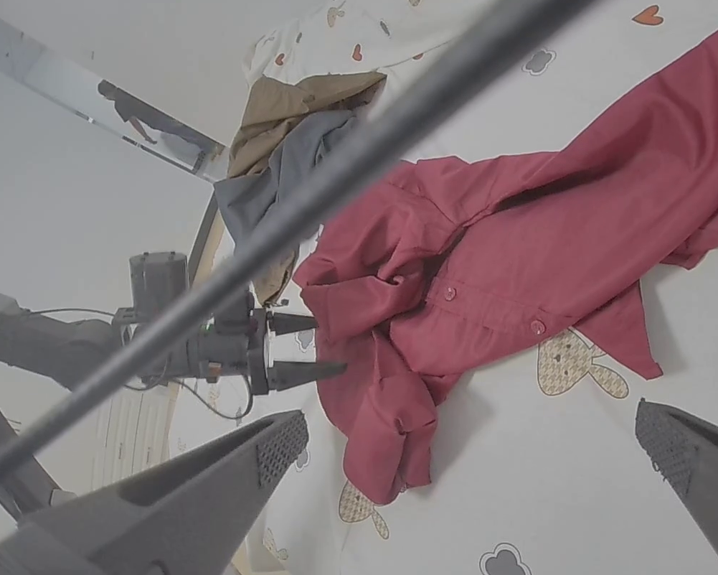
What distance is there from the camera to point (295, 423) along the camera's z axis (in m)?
0.101

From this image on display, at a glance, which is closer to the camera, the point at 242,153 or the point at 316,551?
the point at 316,551

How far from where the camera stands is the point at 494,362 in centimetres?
31.6

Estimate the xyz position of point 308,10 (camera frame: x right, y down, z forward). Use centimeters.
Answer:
(-23.7, -94.8, 112.7)

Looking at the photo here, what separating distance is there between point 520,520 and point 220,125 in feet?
7.634

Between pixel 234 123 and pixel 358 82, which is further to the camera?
pixel 234 123

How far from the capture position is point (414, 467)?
32.4 cm

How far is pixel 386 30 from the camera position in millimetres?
682

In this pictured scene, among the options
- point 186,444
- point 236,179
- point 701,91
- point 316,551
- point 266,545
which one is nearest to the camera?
point 701,91

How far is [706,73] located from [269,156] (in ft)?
2.150

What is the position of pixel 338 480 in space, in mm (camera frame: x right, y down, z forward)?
(-33, 231, 442)

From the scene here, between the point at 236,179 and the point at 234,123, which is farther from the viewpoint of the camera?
the point at 234,123

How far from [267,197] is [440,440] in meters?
0.489

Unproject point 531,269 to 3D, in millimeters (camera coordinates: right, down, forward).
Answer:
(133, -12, 270)

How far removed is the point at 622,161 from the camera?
22.8 cm

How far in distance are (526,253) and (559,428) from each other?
142mm

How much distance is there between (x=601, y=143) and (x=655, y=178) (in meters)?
0.051

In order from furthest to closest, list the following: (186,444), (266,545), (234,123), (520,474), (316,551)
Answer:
(234,123) > (186,444) > (266,545) > (316,551) > (520,474)

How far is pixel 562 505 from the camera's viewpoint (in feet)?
0.761

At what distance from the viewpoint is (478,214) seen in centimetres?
33.1

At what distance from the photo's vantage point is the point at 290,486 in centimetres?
52.7

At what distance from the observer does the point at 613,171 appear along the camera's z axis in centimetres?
23.8

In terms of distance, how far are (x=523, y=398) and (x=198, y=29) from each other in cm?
177.1
